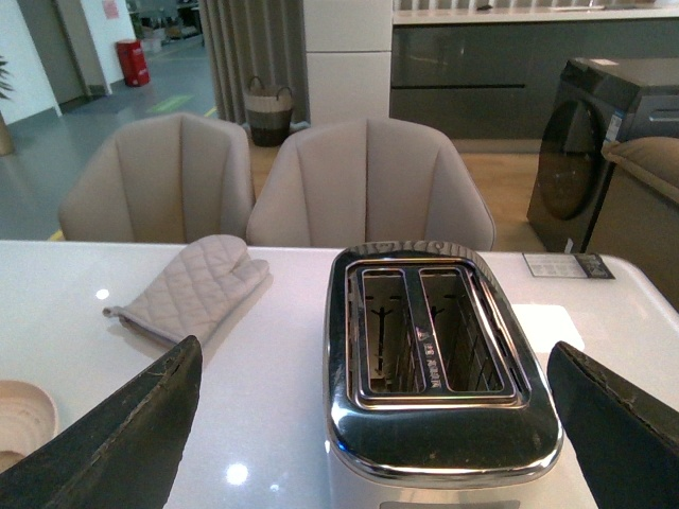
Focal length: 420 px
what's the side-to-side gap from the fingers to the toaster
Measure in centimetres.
5.5 cm right.
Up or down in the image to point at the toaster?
Down.
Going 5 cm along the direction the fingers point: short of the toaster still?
Yes.
